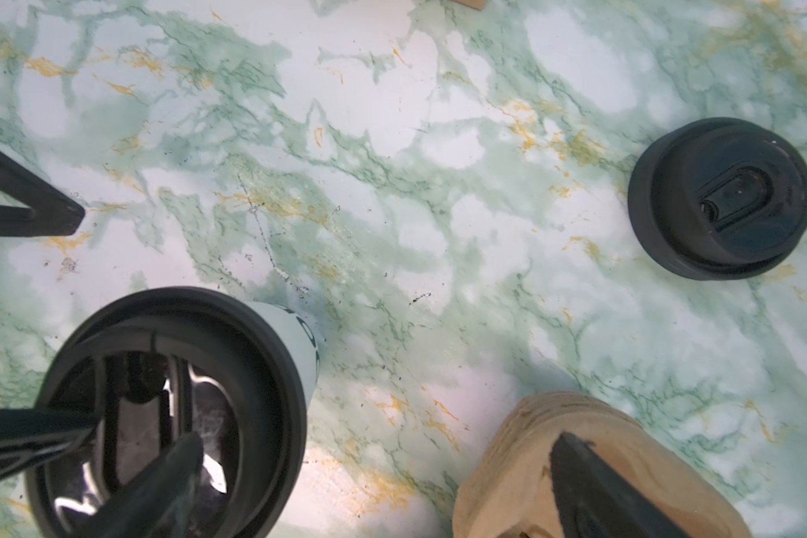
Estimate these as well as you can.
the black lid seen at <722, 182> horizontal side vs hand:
right
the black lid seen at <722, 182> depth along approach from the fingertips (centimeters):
14
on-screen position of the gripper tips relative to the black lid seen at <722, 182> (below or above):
below
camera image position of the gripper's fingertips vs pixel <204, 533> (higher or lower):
higher
